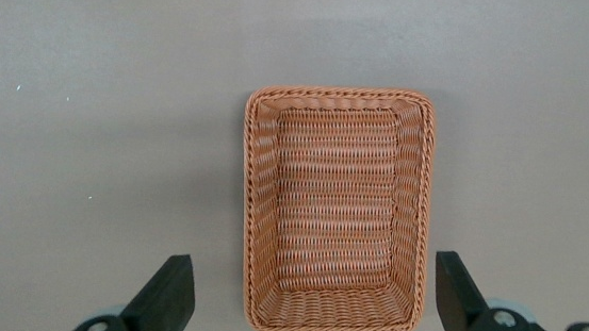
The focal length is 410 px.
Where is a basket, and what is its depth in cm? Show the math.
Pixel: (338, 156)
Endpoints: (245, 210), (428, 210)
Span in pixels = 428 − 245 = 183 px
Physical span ≈ 24.0 cm
Distance = focal length × physical span ÷ span in pixels = 410 × 24.0 ÷ 183 = 53.8 cm
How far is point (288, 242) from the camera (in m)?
0.601
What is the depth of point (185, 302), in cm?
14.2
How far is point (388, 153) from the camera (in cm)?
59.1
